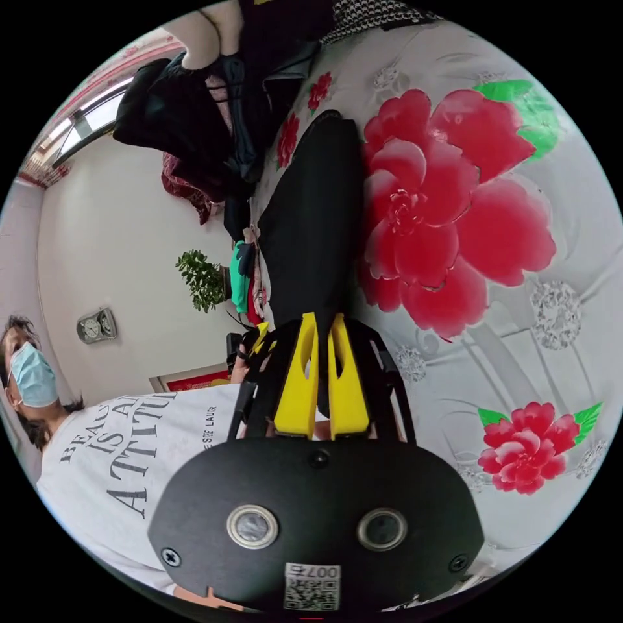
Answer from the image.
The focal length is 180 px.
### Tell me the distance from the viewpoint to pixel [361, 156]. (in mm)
~131 mm

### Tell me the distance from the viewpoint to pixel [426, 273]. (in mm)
~112 mm

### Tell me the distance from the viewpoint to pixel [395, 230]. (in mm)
~127 mm

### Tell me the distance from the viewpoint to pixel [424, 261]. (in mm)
~112 mm

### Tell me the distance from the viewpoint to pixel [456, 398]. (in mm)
~101 mm

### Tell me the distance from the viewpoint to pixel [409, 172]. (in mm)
~98 mm

